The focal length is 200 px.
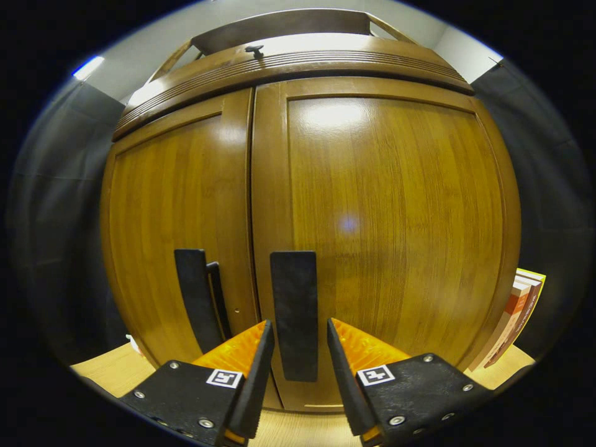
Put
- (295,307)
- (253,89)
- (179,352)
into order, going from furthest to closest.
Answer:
1. (179,352)
2. (253,89)
3. (295,307)

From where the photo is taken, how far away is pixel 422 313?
14.4 cm

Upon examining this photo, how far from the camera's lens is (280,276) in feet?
0.45

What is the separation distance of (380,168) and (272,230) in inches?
4.24

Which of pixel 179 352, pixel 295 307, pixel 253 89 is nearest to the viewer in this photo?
pixel 295 307

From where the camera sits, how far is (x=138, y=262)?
0.19 m

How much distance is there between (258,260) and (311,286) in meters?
0.06

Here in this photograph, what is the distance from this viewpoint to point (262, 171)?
163 mm

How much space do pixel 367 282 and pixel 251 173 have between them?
146mm

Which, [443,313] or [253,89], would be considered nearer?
[443,313]

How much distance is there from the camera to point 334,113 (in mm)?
152

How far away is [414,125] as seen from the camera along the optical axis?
0.14 meters

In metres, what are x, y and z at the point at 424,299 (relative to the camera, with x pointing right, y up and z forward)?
(0.118, -0.079, 0.144)

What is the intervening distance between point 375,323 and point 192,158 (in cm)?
25.6

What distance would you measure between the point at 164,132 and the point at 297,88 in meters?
0.17

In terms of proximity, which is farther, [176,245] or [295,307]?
[176,245]

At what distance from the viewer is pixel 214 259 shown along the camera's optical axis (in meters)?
0.17

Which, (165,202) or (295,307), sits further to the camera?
(165,202)

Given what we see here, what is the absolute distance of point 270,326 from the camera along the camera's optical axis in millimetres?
129

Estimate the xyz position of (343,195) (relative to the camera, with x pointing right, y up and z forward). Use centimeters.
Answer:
(3.6, 2.5, 15.5)

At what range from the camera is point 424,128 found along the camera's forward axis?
13.8 cm

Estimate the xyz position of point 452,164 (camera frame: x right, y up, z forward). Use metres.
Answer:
(0.144, 0.063, 0.135)

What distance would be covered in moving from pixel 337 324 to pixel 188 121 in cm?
27.0
